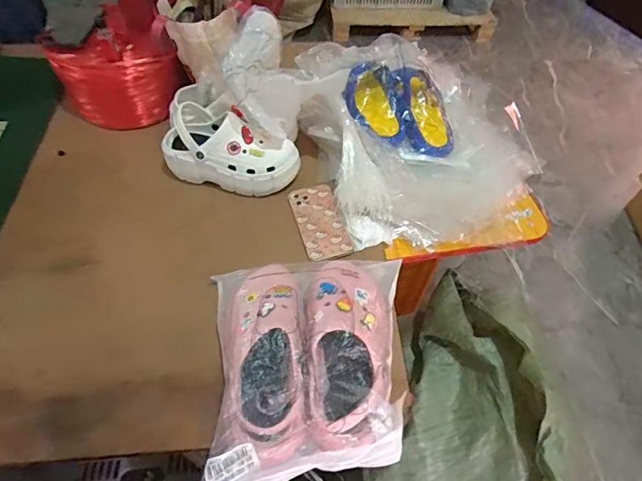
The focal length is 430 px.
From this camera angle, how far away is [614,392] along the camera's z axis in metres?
1.231

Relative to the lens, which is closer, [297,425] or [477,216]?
[297,425]

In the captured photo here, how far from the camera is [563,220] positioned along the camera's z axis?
1590 millimetres

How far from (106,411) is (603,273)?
1516 millimetres

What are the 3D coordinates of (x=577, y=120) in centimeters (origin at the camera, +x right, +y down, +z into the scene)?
(112.7, -52.6, 186.7)

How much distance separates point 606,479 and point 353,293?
1.009m

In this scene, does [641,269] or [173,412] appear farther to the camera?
[641,269]

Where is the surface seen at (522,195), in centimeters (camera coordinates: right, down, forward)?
(39.2, -8.8, 83.1)

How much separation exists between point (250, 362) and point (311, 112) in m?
0.521

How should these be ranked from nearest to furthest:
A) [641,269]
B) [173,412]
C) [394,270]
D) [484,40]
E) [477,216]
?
[173,412] < [394,270] < [477,216] < [641,269] < [484,40]

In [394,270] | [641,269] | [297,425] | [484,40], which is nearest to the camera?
[297,425]

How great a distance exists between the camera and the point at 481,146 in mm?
845

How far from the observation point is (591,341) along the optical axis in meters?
1.325

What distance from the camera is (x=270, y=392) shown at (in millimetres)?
501

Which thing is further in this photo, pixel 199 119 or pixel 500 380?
pixel 199 119

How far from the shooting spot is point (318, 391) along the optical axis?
521 millimetres

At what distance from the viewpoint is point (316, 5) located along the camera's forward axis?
2.113 m

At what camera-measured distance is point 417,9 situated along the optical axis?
2192 millimetres

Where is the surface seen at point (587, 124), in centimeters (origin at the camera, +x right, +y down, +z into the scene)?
(116.7, -50.9, 186.1)

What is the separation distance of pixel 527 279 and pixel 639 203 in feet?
1.839

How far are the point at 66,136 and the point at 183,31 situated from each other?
319 mm

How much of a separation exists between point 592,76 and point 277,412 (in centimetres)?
232.1

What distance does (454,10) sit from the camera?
2166 mm
